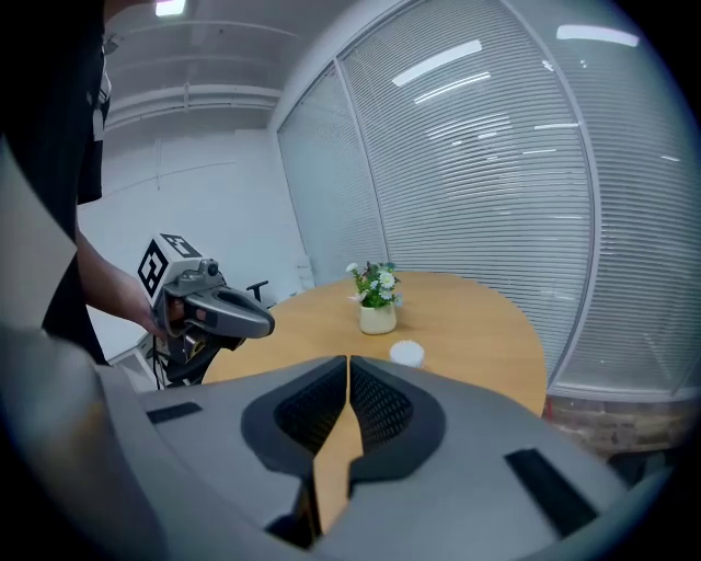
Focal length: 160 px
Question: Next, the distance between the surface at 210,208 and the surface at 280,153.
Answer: I'd say 1.00 metres.

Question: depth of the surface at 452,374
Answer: Close to 0.25 metres.

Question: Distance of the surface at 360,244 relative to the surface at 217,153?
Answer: 2.01 metres

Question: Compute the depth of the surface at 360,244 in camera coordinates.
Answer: I'd estimate 1.24 metres.

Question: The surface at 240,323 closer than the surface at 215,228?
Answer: yes

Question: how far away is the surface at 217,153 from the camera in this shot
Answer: 1.33 metres, roughly.

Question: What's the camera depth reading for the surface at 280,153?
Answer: Its depth is about 1.58 metres.

